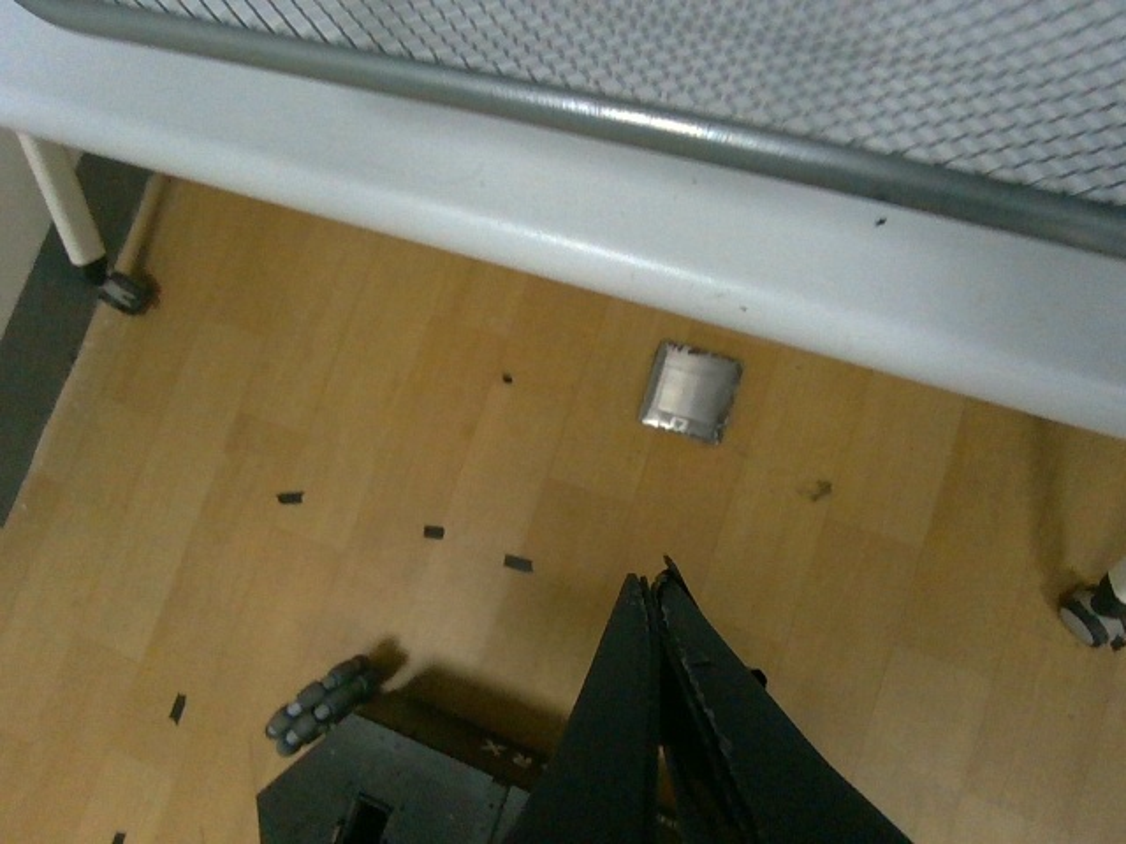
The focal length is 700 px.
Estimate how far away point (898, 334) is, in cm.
17.8
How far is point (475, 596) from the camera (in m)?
0.927
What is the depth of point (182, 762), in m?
0.952
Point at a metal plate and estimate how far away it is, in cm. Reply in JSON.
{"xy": [690, 391], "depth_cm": 93.1}
